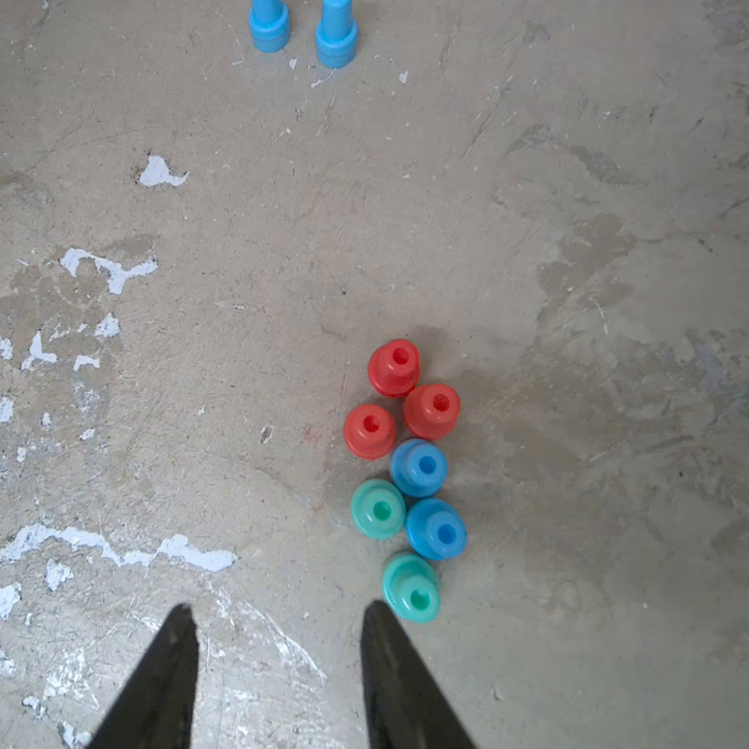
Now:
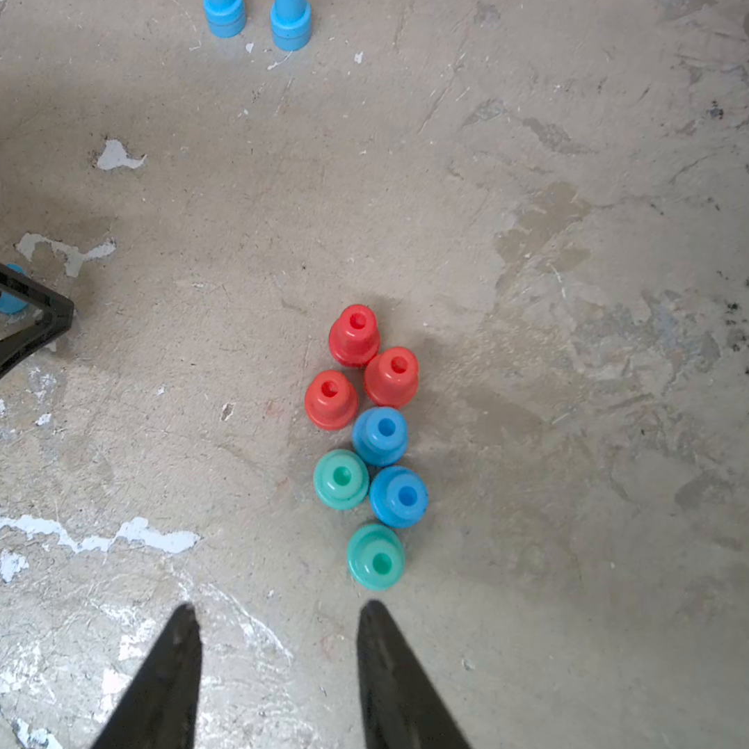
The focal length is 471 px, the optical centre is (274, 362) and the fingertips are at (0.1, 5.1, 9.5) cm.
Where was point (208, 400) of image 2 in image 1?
[247, 422]
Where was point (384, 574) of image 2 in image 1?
[422, 609]
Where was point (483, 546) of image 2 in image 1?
[516, 581]
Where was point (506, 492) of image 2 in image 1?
[541, 527]
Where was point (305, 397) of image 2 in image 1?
[344, 425]
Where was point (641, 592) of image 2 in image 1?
[672, 633]
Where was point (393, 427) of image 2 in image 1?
[434, 465]
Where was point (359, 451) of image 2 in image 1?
[397, 482]
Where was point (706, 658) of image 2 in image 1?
[735, 702]
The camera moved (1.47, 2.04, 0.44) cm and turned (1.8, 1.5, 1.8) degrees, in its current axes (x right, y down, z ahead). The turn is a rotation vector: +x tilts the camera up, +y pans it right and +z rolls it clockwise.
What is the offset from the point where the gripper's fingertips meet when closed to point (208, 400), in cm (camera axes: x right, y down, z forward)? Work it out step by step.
Match in image 1: (247, 422)
Lens distortion: small
With the camera's turn undone = (247, 422) rotated by (-1.8, -1.5, -1.8) degrees = (237, 438)
Disparity in y = 438 − 400 = 38 px
Pixels from centre = 438 − 362 = 76 px
Depth = (focal length × move down − pixels from centre × move ahead) / disparity = (471 × 2.04 − 76 × 0.44) / 38 = (960.84 − 33.44) / 38 = 927.4 / 38 = 24.4 cm
Right of the camera ≈ -3.5 cm
Down from the camera ≈ 1.8 cm
Offset = (right, down, depth) − fingertips = (-3.5, 1.8, 24.4) − (0.1, 5.1, 9.5) = (-3.6, -3.3, 14.9) cm
Between the fingers? no
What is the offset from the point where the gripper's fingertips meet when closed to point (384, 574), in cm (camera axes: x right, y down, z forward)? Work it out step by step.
Match in image 1: (422, 609)
Lens distortion: small
With the camera's turn undone = (422, 609) rotated by (-1.8, -1.5, -1.8) degrees = (419, 621)
Disparity in y = 621 − 574 = 47 px
Pixels from centre = 621 − 362 = 259 px
Depth = (focal length × move down − pixels from centre × move ahead) / disparity = (471 × 2.04 − 259 × 0.44) / 47 = (960.84 − 113.96) / 47 = 846.88 / 47 = 18.0 cm
Right of the camera ≈ 4.2 cm
Down from the camera ≈ 7.5 cm
Offset = (right, down, depth) − fingertips = (4.2, 7.5, 18.0) − (0.1, 5.1, 9.5) = (4.1, 2.4, 8.5) cm
Between the fingers? no
